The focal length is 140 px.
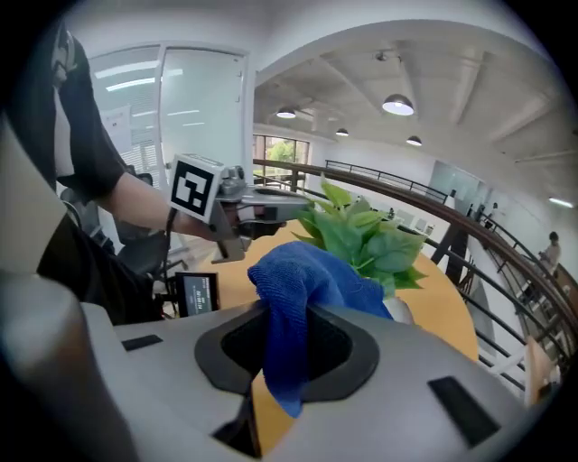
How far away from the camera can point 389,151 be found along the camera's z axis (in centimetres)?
435.1

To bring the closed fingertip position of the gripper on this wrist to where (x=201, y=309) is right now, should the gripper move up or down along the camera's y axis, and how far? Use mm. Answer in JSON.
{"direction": "down", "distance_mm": 115}

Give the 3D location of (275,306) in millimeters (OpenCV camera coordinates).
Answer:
(-10, 50, 84)

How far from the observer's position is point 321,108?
3790mm

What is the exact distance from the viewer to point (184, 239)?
5.184ft

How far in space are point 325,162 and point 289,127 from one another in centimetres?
327.2

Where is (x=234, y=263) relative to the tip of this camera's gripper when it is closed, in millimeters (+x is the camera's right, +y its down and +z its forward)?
(-181, 53, 335)

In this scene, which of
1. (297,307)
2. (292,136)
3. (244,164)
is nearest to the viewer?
(297,307)

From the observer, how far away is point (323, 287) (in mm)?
103

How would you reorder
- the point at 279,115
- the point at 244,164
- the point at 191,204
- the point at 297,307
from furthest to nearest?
the point at 279,115, the point at 244,164, the point at 191,204, the point at 297,307

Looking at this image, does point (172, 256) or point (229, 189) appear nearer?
point (229, 189)

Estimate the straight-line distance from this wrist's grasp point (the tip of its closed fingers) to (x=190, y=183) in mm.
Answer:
167

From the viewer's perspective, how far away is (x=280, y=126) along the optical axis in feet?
13.233

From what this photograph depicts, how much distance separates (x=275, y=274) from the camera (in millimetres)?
97

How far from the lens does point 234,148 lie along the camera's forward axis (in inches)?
58.50

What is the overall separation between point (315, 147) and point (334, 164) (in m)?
1.317

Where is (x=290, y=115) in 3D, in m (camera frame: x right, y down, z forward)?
(0.020, -3.216, 3.116)

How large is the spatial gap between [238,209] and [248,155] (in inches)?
70.32

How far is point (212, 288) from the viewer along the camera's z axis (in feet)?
0.824

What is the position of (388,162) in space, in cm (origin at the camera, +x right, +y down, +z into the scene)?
(412.4, -288.0, 460.0)

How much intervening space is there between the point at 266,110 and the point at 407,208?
670.6cm

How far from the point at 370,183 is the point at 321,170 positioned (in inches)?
16.50

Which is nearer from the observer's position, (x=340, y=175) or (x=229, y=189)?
(x=229, y=189)

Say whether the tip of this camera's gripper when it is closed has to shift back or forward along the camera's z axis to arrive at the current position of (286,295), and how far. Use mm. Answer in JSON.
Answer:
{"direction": "back", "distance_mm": 20}

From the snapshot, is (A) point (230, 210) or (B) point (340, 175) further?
(B) point (340, 175)

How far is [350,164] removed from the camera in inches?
232.24

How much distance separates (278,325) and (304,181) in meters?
7.316
